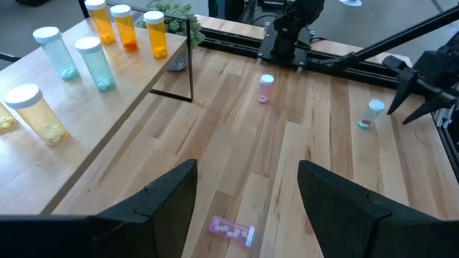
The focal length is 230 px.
The gripper backs away from the white cap at <24, 95> by moving to the right.
From the camera's view, the bottle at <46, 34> is located, with respect to the hand, on the left.
Considering only the image's vertical axis, the way the bottle lies from the white cap at <24, 95> is up.
